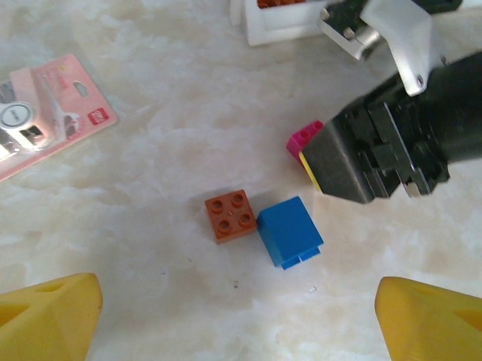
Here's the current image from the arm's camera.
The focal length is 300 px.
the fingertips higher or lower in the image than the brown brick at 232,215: lower
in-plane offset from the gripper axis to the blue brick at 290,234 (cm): right: 4; down: 5
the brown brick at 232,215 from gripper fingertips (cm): 13
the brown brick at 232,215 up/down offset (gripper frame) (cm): down: 5
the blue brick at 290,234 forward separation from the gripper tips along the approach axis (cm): 10
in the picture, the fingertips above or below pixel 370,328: above
